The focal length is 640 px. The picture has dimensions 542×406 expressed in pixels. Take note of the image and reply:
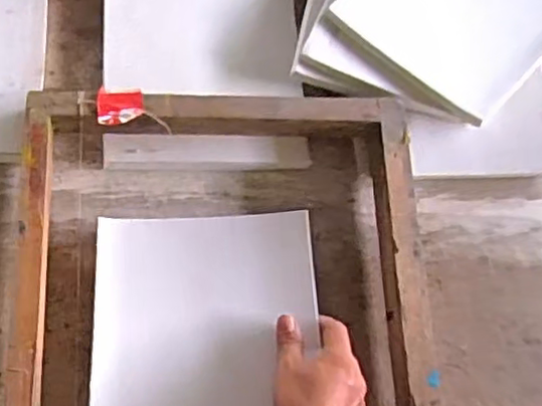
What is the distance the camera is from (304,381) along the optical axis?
22.26 inches

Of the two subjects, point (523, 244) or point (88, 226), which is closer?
point (88, 226)

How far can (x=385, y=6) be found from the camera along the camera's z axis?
766 mm

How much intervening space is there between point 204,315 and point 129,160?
184 mm

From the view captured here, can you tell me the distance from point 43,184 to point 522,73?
51.8cm

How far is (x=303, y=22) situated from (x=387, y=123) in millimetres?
159

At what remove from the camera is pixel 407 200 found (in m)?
0.681

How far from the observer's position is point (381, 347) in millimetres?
667

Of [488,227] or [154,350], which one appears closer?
[154,350]

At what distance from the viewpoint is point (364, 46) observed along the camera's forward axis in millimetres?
758

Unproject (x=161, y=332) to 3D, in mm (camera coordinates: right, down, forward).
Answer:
(-108, 128, 623)

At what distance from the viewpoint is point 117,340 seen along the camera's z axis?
1.991ft

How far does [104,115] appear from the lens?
652 mm

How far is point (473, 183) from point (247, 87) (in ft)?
0.872

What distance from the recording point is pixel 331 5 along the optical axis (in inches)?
29.91

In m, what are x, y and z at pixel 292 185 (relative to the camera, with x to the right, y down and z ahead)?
(0.019, -0.018, 0.715)

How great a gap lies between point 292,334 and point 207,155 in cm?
21.0

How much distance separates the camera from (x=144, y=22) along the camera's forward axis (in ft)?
2.424

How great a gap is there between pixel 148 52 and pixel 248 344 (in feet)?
1.130

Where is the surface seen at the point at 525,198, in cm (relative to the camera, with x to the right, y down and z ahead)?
(26.6, -0.3, 77.1)
